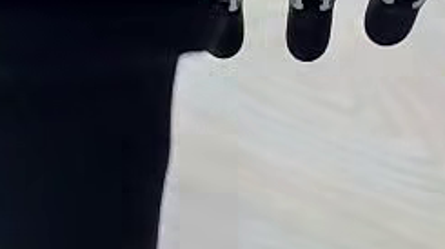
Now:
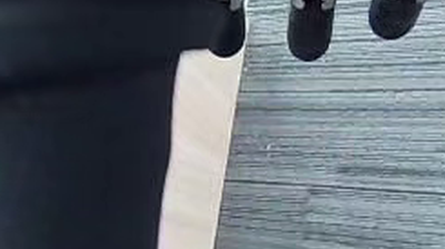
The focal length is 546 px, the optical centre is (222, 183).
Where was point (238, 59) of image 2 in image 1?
out of view
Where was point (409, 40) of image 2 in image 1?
out of view
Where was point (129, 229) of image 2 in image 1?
on the gripper
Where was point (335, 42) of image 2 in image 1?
out of view
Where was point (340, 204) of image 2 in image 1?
out of view
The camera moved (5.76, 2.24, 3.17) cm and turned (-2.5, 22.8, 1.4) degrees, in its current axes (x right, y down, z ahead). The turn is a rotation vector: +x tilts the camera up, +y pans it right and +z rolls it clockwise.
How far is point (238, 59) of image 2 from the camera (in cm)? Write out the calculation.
Match in image 1: out of view, so can't triangulate
Depth ≈ 72.7 cm
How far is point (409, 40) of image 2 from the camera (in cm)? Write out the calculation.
Match in image 1: out of view, so can't triangulate
Depth ≈ 64.6 cm
